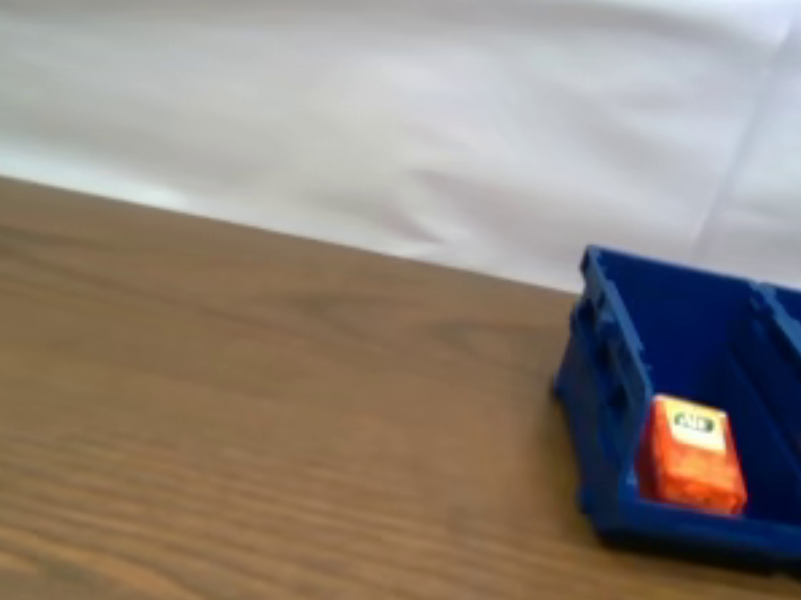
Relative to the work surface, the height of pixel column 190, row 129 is 5.9 cm.
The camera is 24.5 cm above the work surface.
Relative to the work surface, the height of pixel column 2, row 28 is 9.7 cm.
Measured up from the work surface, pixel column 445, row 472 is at 0.0 cm.
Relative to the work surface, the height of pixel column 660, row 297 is 6.2 cm.
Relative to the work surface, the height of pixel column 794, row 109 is 15.3 cm.
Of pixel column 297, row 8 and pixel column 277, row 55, pixel column 297, row 8 is higher.
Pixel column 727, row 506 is 3.2 cm above the work surface.
